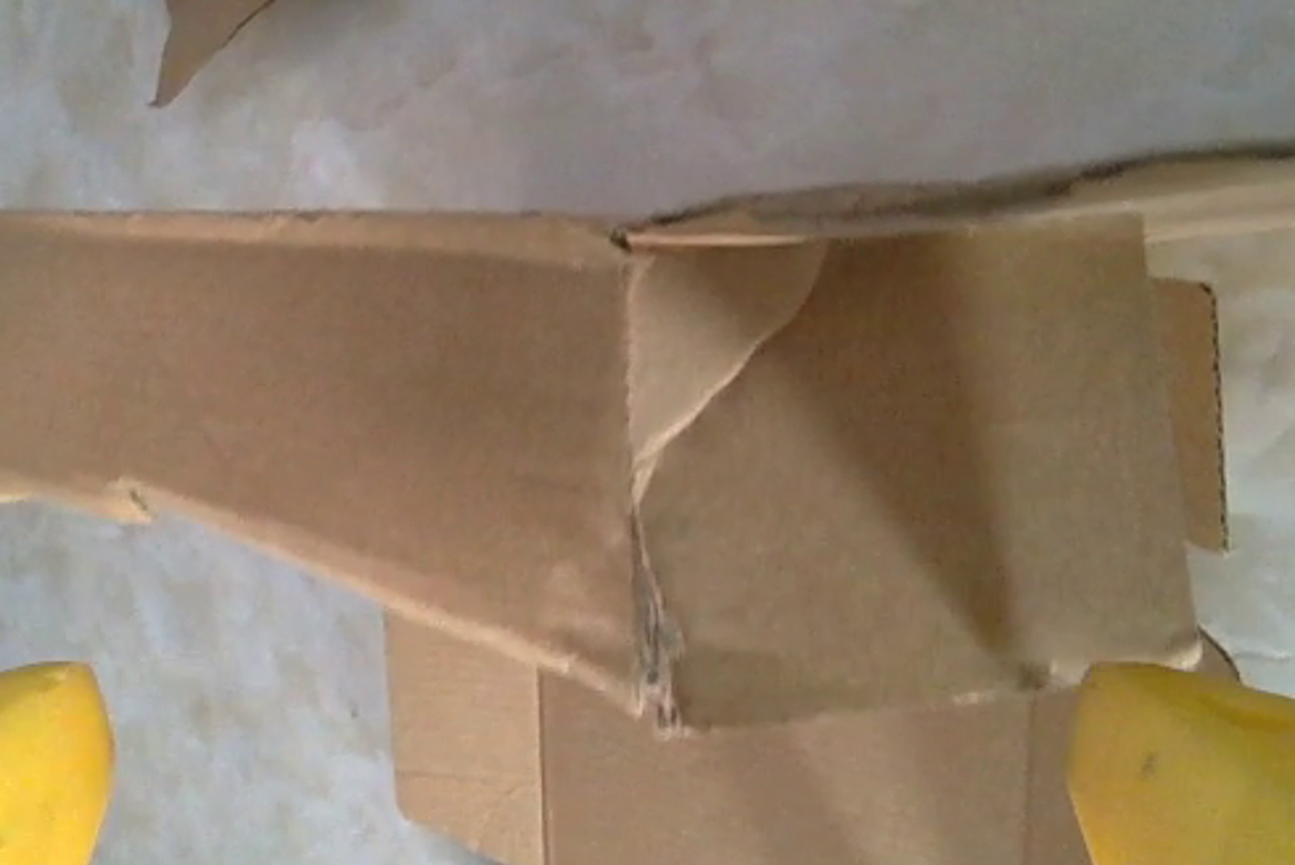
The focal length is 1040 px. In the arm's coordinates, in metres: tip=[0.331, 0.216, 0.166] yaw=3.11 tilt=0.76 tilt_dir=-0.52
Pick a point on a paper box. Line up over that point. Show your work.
Paper box: pixel (728, 482)
Spot straight below the gripper: (665, 672)
Offset right in the image ≈ 0.000 m
Offset up in the image ≈ 0.017 m
Image right, in the arm's axes = (cos(yaw), sin(yaw)) = (cos(3.11), sin(3.11)) = (-1.000, 0.032)
Image up, in the arm's axes = (-sin(yaw), cos(yaw)) = (-0.032, -1.000)
Move = offset right × image right + offset up × image up = 0.000 × (-1.000, 0.032) + 0.017 × (-0.032, -1.000) = (-0.001, -0.017) m
Goal = tip + move = (0.331, 0.216) + (-0.001, -0.017) = (0.330, 0.199) m
Distance to move = √((-0.001)² + (-0.017)²) = 0.017 m
Lined up to begin with (within 0.02 m)? 0.017 < 0.02, so yes
